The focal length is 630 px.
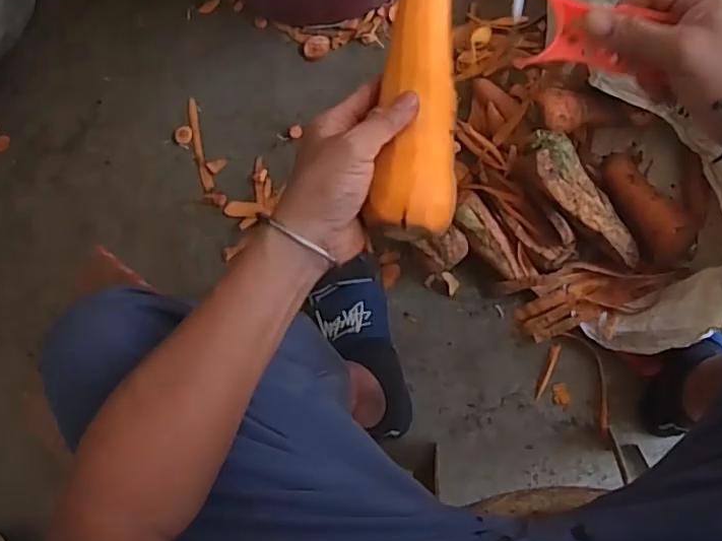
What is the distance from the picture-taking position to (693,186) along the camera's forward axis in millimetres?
738

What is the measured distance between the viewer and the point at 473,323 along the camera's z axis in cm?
82.7

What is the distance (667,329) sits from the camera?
0.712 m

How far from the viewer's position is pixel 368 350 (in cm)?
79.7

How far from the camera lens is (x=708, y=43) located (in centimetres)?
29.1

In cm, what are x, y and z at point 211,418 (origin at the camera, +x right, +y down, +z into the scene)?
(-9.5, 9.5, 38.1)

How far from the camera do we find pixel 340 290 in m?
0.823

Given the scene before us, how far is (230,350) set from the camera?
1.254 feet

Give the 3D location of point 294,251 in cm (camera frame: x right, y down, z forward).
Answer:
(-4.2, -1.1, 39.8)

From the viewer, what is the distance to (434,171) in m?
0.411

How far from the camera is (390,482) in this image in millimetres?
460

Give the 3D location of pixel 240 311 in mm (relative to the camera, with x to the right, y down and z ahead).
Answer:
(-74, 26, 382)
